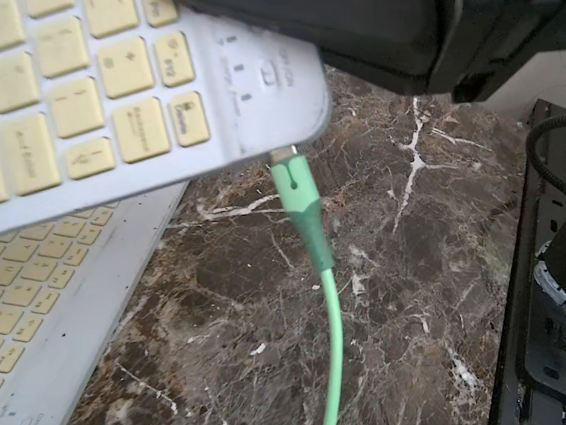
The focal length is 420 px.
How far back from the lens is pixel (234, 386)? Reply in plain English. Pixel (234, 386) sits about 9.9 inches away.
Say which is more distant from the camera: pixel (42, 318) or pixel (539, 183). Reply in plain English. That would be pixel (539, 183).
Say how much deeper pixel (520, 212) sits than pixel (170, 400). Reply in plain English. By about 4.8 inches.
